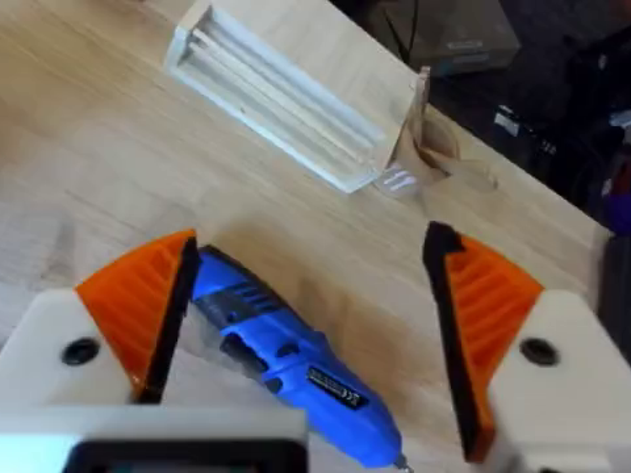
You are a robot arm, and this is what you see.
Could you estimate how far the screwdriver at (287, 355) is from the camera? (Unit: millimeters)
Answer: 327 millimeters
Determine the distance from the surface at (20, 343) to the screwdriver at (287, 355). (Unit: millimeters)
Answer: 224 millimeters
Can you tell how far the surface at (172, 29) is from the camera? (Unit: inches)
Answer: 15.8 inches
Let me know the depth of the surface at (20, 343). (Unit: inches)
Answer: 4.6 inches
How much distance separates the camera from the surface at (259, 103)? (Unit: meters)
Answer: 0.404 meters
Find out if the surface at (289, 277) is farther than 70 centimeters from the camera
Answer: no
